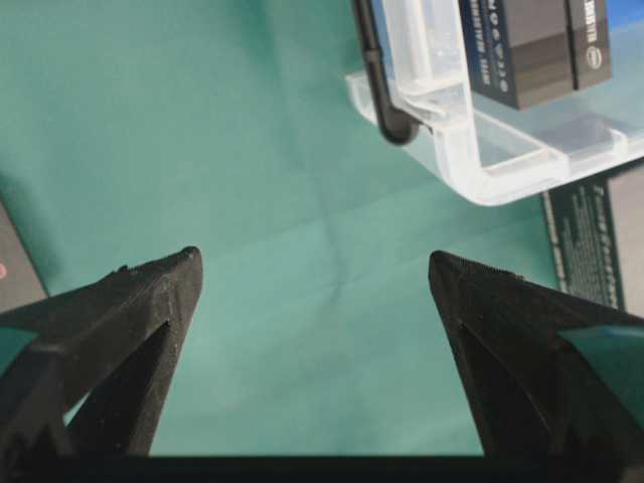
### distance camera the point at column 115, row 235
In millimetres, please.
Approximately 413 millimetres.

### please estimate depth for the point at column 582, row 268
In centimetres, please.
Approximately 47 centimetres.

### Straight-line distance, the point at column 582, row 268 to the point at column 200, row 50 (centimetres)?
Approximately 31 centimetres.

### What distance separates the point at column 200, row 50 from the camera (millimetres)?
Approximately 383 millimetres.

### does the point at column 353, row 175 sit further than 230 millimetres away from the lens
Yes.

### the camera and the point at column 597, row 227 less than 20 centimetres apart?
No.

